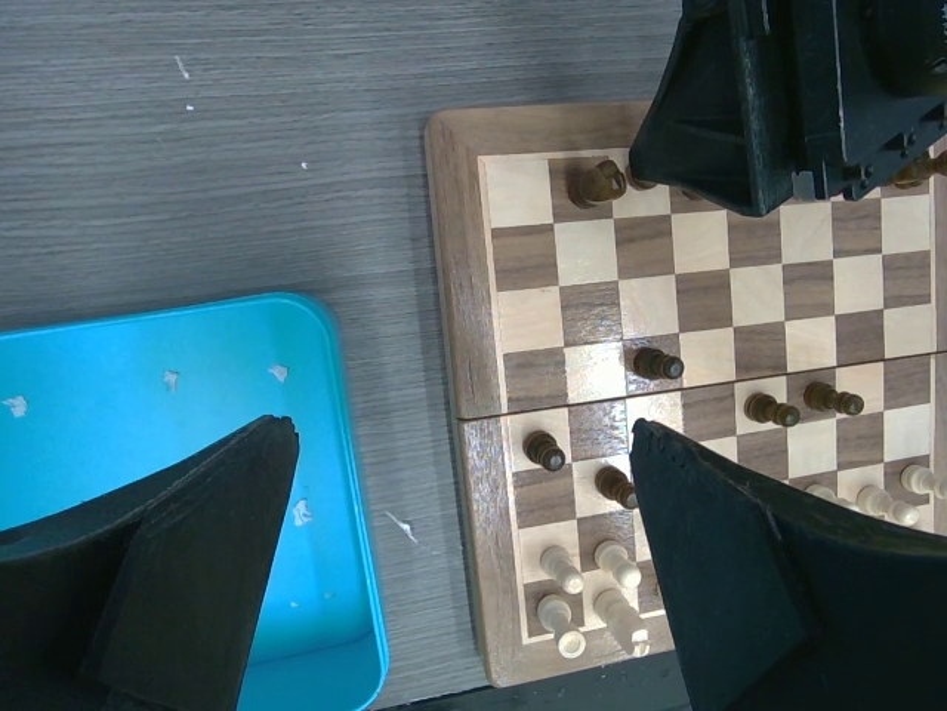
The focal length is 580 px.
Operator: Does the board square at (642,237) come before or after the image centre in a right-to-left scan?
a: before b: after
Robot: a
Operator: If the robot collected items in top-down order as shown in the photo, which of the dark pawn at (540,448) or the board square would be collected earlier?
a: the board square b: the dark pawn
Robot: a
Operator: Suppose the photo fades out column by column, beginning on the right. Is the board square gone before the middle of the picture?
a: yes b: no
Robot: a
